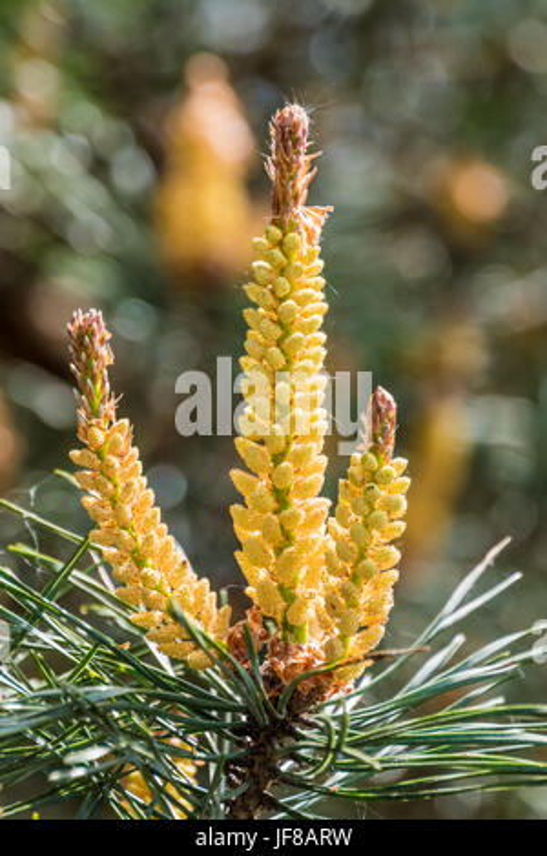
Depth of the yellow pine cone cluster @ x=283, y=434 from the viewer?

20.7cm

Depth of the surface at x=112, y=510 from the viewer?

20.8cm

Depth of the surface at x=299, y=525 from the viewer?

20.8cm

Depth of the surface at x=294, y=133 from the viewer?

20.4cm

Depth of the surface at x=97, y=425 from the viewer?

20.5cm

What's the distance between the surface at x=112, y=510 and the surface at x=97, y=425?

1.2cm

